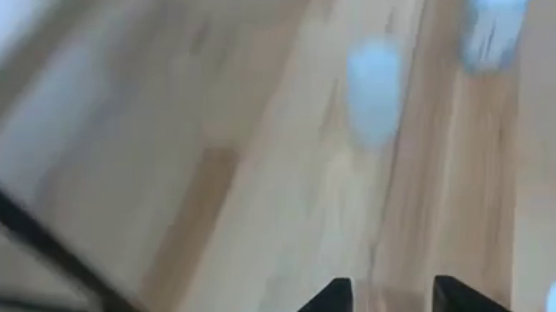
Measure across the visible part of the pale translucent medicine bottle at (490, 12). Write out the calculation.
Real size ≈ 3.8 cm
Edges: (466, 10), (524, 15)
Size in pixels = √((524 - 466)² + (15 - 10)²) = 58 px
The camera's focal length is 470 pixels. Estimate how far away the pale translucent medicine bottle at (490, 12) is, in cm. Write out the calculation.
Depth = focal length · real size / size in pixels = 470 · 3.8 / 58 = 30.8 cm
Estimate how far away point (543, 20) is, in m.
0.373
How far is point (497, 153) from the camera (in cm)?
30.2
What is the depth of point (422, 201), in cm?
28.5
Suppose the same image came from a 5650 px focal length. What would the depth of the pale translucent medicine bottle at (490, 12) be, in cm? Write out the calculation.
Depth = focal length · real size / size in pixels = 5650 · 3.8 / 58 = 370.2 cm
